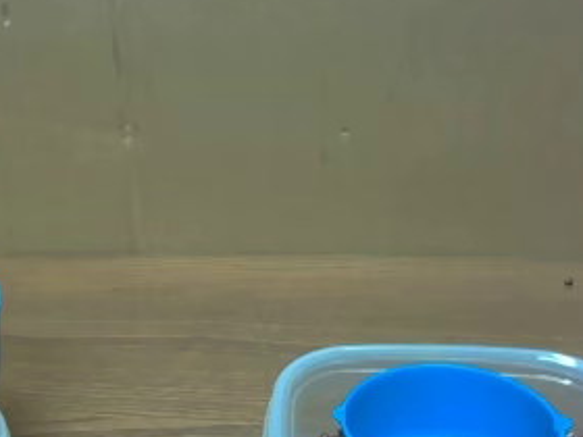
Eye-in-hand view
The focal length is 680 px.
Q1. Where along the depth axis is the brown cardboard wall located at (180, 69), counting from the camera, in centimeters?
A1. ~58.3 centimeters

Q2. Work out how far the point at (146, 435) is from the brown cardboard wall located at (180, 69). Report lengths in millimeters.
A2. ~323 millimeters

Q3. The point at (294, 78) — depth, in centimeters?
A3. ~58.2 centimeters

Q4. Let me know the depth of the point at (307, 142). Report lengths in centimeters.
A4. ~60.0 centimeters

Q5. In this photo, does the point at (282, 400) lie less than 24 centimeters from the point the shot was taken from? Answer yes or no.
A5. no

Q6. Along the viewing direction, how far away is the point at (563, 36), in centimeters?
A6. ~56.8 centimeters

